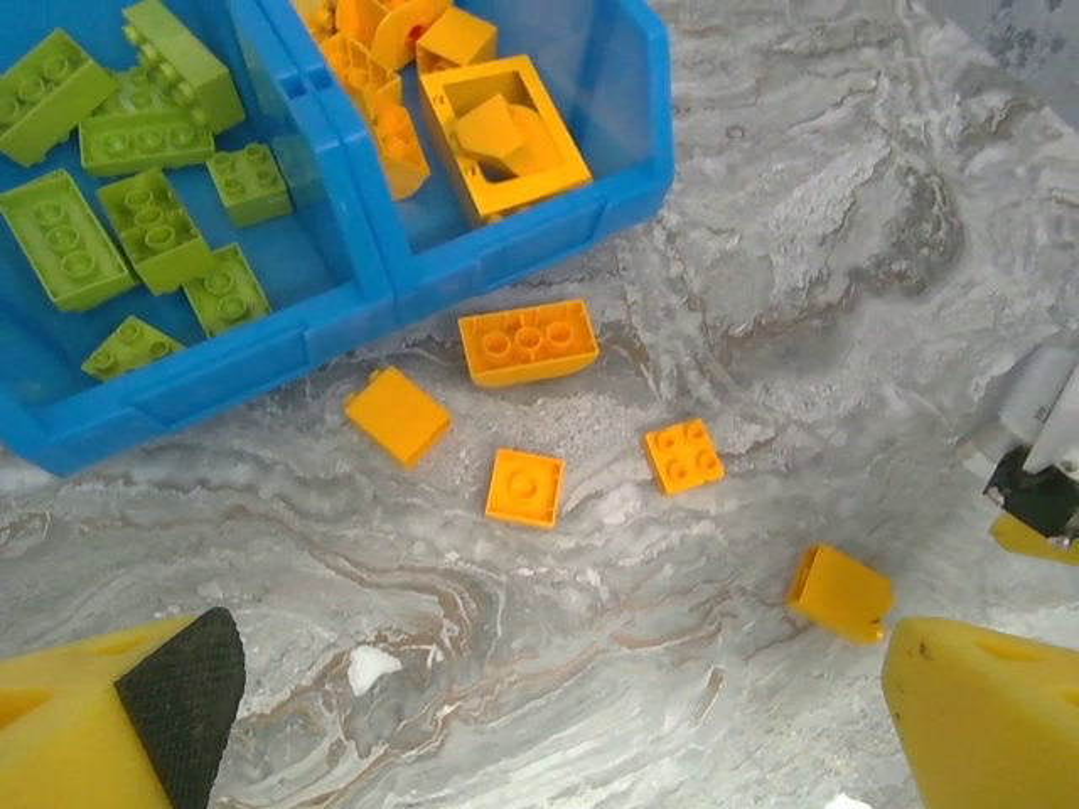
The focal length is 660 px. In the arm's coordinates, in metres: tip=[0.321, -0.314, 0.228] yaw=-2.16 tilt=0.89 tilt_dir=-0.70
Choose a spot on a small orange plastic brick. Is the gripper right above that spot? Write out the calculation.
Small orange plastic brick: at (840, 594)
Spot straight below the gripper: (489, 691)
Gap right in the image: about 0.159 m
Gap up in the image: about 0.041 m
Image right, in the arm's axes = (cos(yaw), sin(yaw)) = (cos(-2.16), sin(-2.16)) = (-0.556, -0.831)
Image up, in the arm's axes = (-sin(yaw), cos(yaw)) = (0.831, -0.556)
Move = gap right * image right + gap up * image up = 0.159 * (-0.556, -0.831) + 0.041 * (0.831, -0.556) = (-0.054, -0.155) m
Goal = tip + move = (0.321, -0.314) + (-0.054, -0.155) = (0.267, -0.469) m
Distance to move = sqrt((-0.054)^2 + (-0.155)^2) = 0.164 m
Lined up (within 0.02 m)? 0.164 >= 0.02, so no
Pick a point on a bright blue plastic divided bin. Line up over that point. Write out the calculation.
Bright blue plastic divided bin: at (358, 265)
Spot straight below the gripper: (489, 691)
Gap right in the image: about -0.064 m
Gap up in the image: about 0.157 m
Image right, in the arm's axes = (cos(yaw), sin(yaw)) = (cos(-2.16), sin(-2.16)) = (-0.556, -0.831)
Image up, in the arm's axes = (-sin(yaw), cos(yaw)) = (0.831, -0.556)
Move = gap right * image right + gap up * image up = -0.064 * (-0.556, -0.831) + 0.157 * (0.831, -0.556) = (0.166, -0.034) m
Goal = tip + move = (0.321, -0.314) + (0.166, -0.034) = (0.487, -0.348) m
Distance to move = sqrt(0.166^2 + (-0.034)^2) = 0.169 m
Already lined up (within 0.02 m)? 0.169 >= 0.02, so no
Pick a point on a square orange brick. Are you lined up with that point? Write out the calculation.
Square orange brick: at (683, 459)
Spot straight below the gripper: (489, 691)
Gap right in the image: about 0.090 m
Gap up in the image: about 0.105 m
Image right, in the arm's axes = (cos(yaw), sin(yaw)) = (cos(-2.16), sin(-2.16)) = (-0.556, -0.831)
Image up, in the arm's axes = (-sin(yaw), cos(yaw)) = (0.831, -0.556)
Move = gap right * image right + gap up * image up = 0.090 * (-0.556, -0.831) + 0.105 * (0.831, -0.556) = (0.037, -0.133) m
Goal = tip + move = (0.321, -0.314) + (0.037, -0.133) = (0.358, -0.447) m
Distance to move = sqrt(0.037^2 + (-0.133)^2) = 0.138 m
Lined up (within 0.02 m)? 0.138 >= 0.02, so no
